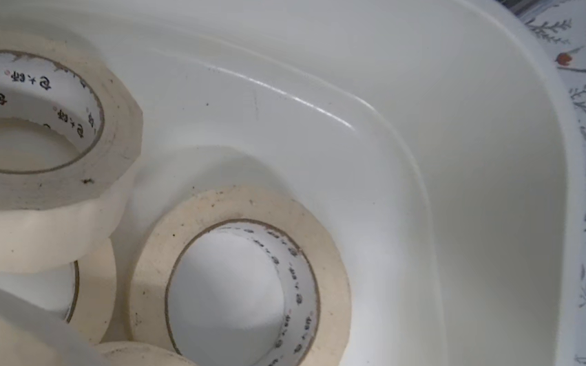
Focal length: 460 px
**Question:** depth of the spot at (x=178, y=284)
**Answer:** 26.1 centimeters

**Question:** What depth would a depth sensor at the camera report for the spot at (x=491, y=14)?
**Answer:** 28.2 centimeters

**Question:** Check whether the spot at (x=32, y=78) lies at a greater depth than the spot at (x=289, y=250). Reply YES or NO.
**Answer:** NO

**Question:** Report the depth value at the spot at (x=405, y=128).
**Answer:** 34.1 centimeters

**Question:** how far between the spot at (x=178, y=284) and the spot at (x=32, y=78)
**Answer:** 13.2 centimeters

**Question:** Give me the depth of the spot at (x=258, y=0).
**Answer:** 27.8 centimeters

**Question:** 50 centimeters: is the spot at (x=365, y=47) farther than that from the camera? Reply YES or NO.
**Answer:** NO

